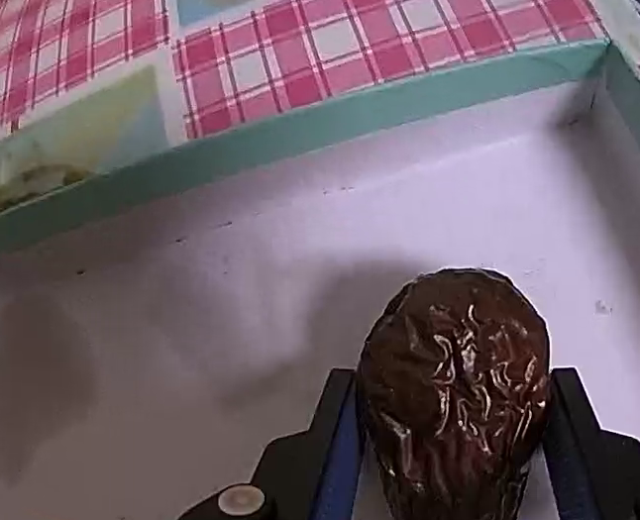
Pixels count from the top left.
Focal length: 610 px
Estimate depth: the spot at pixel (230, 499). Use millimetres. Its depth is about 80mm.
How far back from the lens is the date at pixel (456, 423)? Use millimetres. 96mm.
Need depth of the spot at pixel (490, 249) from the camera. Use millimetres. Close to 137mm.
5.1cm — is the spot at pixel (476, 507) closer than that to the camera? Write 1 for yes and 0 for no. 0
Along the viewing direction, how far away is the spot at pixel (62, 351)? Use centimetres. Around 15.5cm.
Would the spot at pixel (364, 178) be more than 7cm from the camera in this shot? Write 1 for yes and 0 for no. 1
